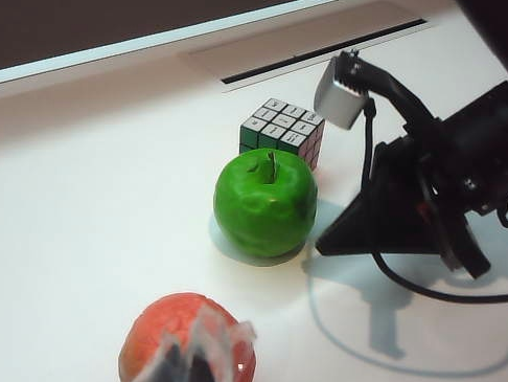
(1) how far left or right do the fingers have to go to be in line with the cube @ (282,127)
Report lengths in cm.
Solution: Probably 5.1 cm to the right.
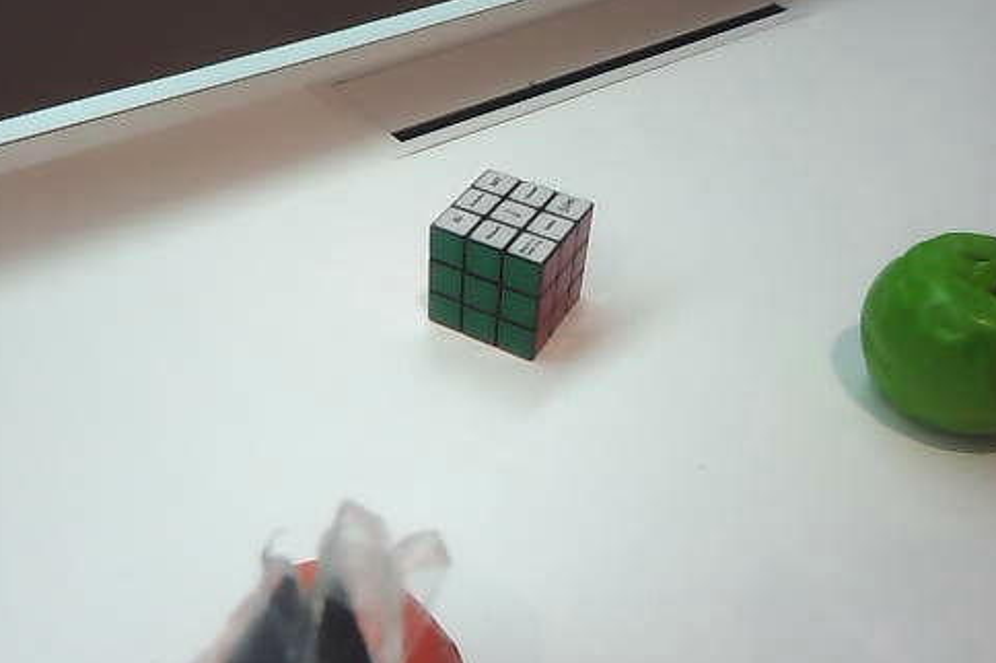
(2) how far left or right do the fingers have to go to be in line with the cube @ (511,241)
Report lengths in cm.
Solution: Probably 5.6 cm to the right.
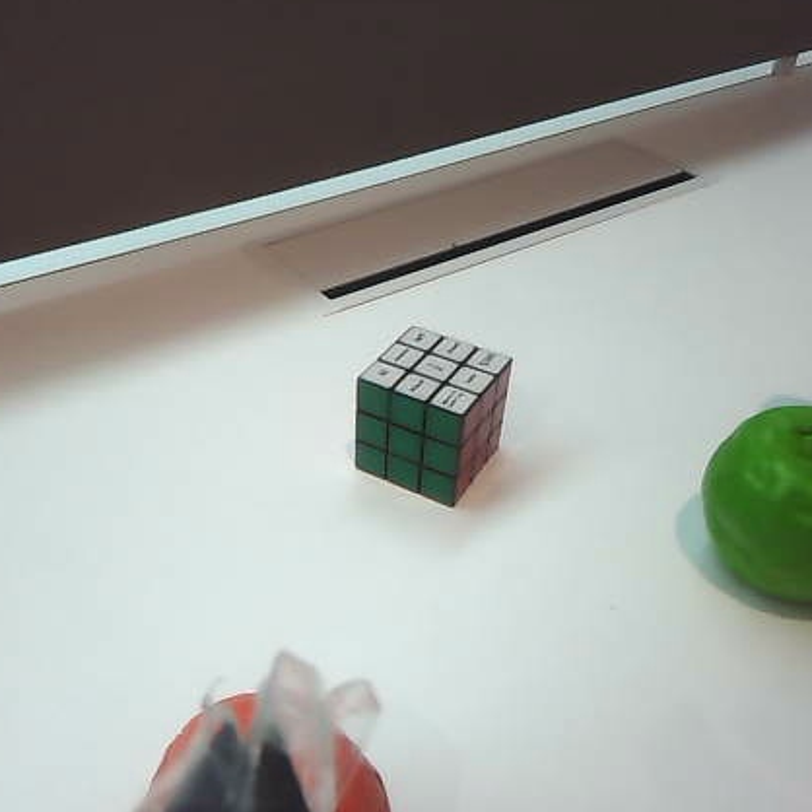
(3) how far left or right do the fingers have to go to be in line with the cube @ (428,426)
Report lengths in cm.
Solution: Probably 5.2 cm to the right.
